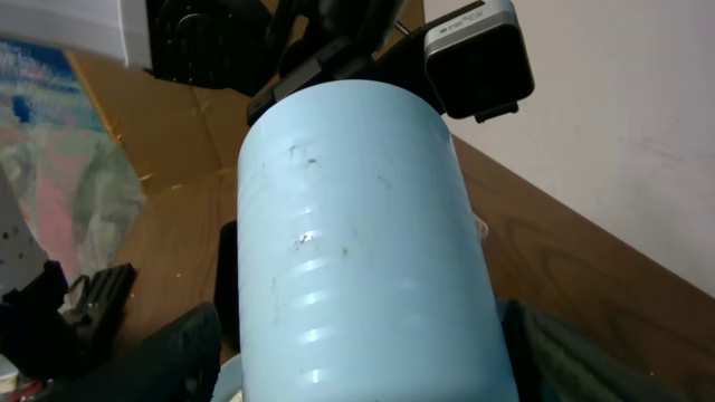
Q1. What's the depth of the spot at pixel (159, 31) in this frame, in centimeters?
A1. 20.5

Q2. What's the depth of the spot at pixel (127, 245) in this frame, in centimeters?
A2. 75.7

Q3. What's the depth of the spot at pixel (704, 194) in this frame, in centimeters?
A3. 38.8

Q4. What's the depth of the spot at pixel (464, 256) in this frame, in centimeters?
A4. 8.7

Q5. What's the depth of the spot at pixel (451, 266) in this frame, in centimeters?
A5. 8.3

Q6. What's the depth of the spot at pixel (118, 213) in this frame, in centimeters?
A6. 102.7

